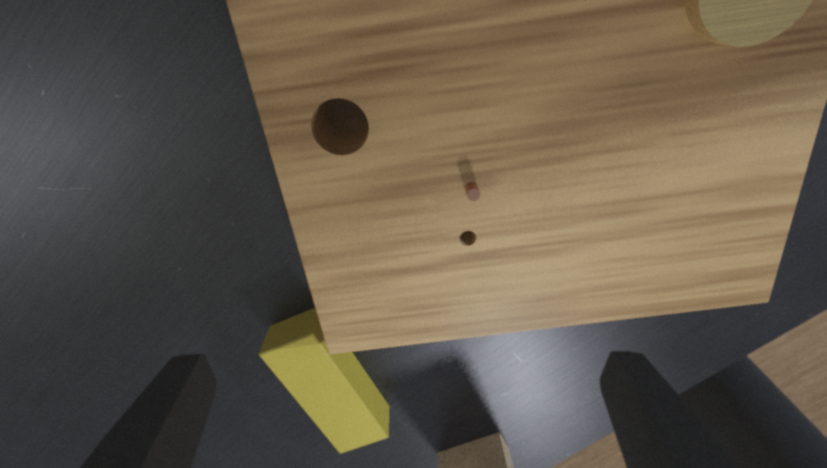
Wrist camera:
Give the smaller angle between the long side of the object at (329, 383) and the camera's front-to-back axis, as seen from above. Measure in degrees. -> 22°
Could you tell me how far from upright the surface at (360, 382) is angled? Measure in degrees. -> 0°
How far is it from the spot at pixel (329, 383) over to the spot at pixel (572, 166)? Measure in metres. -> 0.166 metres
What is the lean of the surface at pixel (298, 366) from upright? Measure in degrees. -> 90°
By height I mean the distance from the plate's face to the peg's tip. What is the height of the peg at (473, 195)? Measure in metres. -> 0.007 metres
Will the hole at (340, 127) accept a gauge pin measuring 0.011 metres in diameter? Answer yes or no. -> Yes
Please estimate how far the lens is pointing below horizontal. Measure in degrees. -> 62°
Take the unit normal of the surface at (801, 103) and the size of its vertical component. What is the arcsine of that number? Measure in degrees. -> 90°
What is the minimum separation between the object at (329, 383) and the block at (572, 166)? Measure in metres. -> 0.012 metres
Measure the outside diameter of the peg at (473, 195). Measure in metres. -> 0.005 metres
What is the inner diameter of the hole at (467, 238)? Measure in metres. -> 0.007 metres
